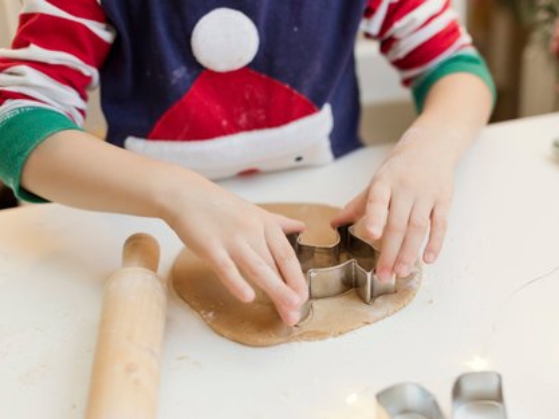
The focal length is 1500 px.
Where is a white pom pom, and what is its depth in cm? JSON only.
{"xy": [224, 40], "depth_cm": 137.0}
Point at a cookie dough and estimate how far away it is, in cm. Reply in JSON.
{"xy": [262, 308], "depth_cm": 124.1}
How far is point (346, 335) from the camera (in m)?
1.221
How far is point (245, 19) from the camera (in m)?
1.372
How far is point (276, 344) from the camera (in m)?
1.209
